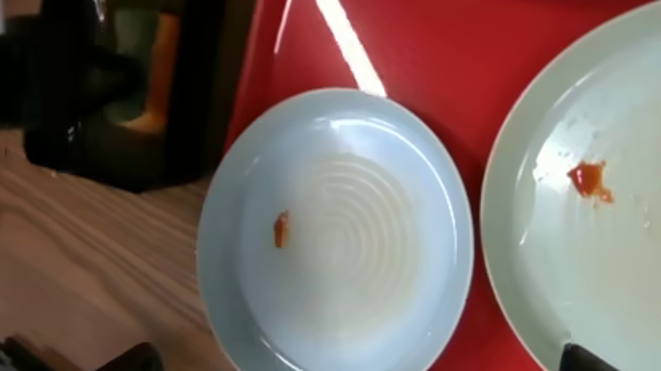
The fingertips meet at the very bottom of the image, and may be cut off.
* **the tray at <381, 20> horizontal offset from tool tip (centimetres):** right 1
* **the tray at <381, 20> approach-axis distance ahead of gripper (centimetres):** 26
